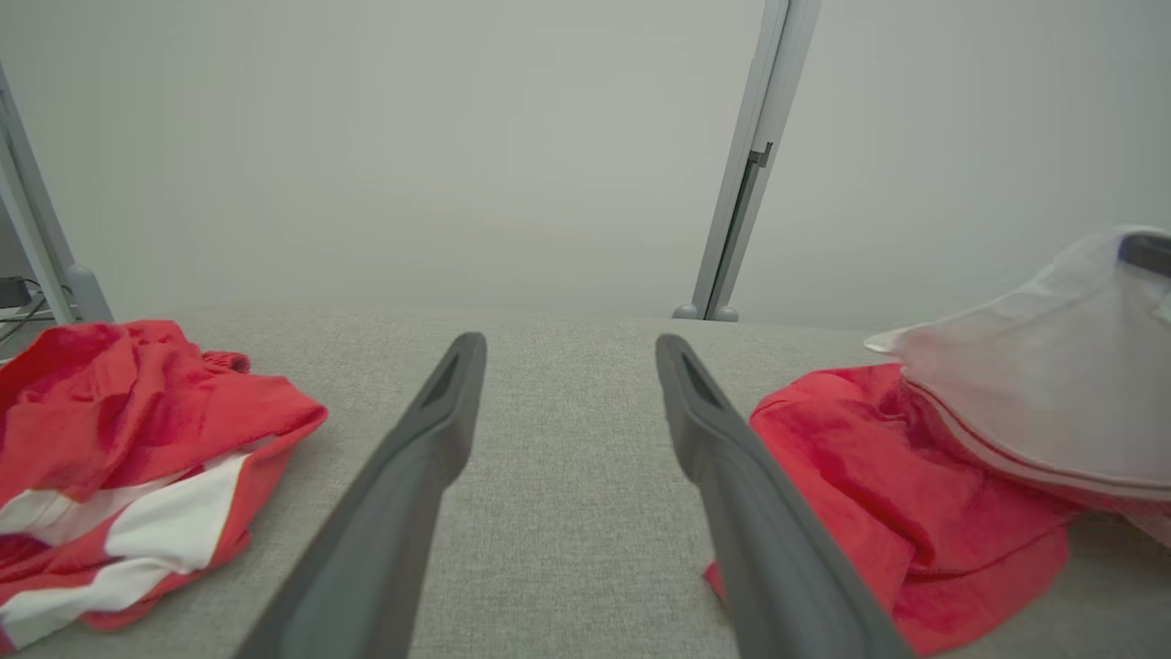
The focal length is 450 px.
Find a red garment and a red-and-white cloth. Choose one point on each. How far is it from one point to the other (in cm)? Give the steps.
Red garment: at (878, 495), depth ≈ 19.8 cm
Red-and-white cloth: at (138, 458), depth ≈ 18.1 cm
Difference across the image ≈ 32.1 cm
Depth difference = 19.8 - 18.1 = 1.7 cm
Total distance = sqrt(difference across the image^2 + depth difference^2) = sqrt(32.1^2 + 1.7^2) = 32.1 cm
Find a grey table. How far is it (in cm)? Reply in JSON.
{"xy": [567, 477], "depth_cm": 24.0}
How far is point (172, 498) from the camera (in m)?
0.172
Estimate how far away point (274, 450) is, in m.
0.201
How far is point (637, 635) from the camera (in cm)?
17.6
